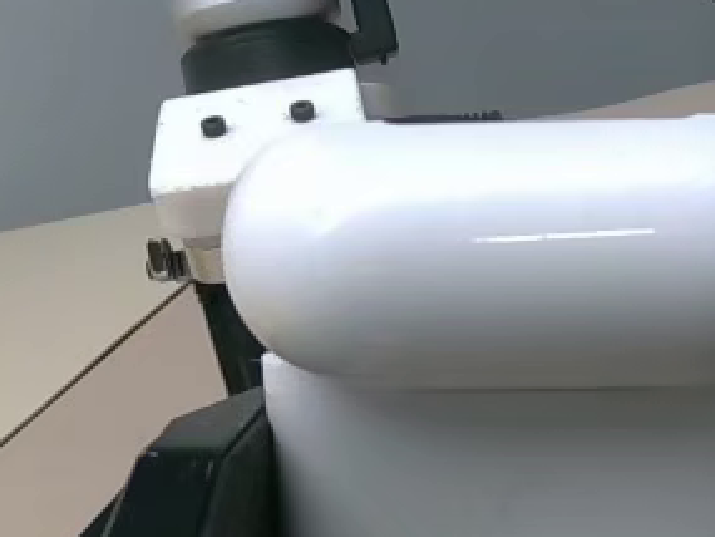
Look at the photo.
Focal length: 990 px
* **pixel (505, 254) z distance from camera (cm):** 7.2
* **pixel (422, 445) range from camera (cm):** 8.6
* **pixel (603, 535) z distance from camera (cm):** 8.4
